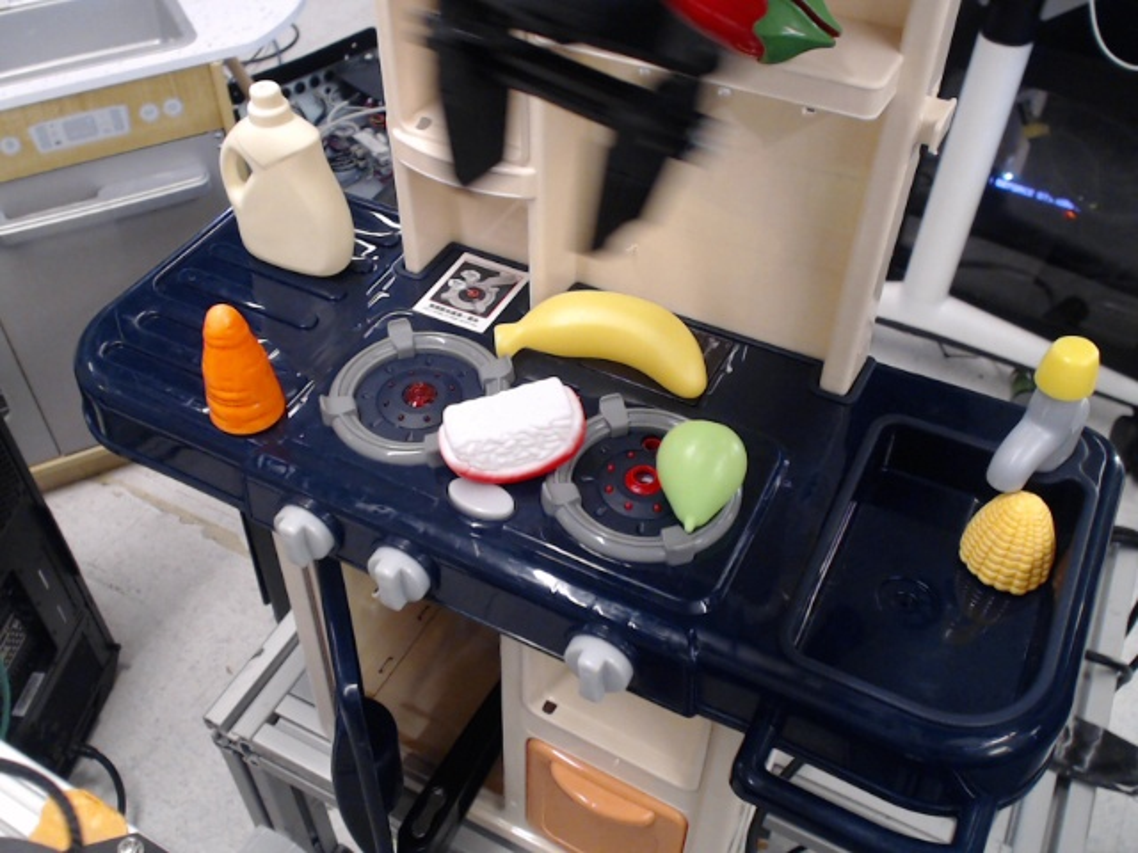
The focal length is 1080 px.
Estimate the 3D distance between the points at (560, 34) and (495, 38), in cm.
3.6
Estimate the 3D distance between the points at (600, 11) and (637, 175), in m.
0.044
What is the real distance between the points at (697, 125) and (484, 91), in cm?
7.9
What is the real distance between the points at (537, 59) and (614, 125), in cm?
3.7
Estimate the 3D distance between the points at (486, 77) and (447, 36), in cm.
2.0
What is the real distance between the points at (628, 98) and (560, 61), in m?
0.026
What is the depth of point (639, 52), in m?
0.283
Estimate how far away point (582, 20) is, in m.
0.285
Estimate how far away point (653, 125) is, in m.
0.288
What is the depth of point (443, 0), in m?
0.322
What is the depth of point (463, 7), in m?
0.315
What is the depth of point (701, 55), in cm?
28.3
